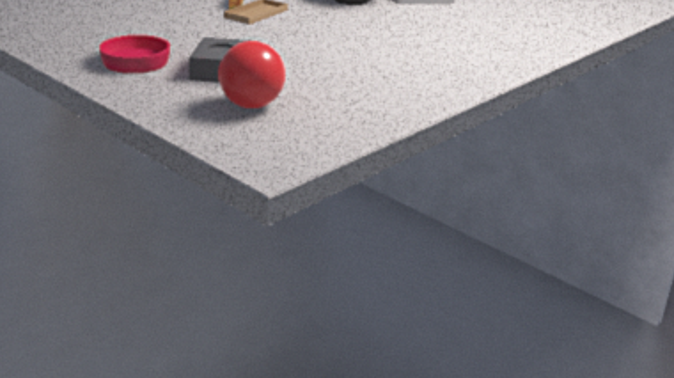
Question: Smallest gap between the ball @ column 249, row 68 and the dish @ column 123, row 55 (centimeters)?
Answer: Roughly 11.0cm.

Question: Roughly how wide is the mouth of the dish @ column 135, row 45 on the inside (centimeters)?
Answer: Roughly 7.8cm.

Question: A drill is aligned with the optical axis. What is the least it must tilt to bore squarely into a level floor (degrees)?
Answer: Roughly 61 deg.

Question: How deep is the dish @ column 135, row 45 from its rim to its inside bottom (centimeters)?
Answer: Roughly 1.6cm.

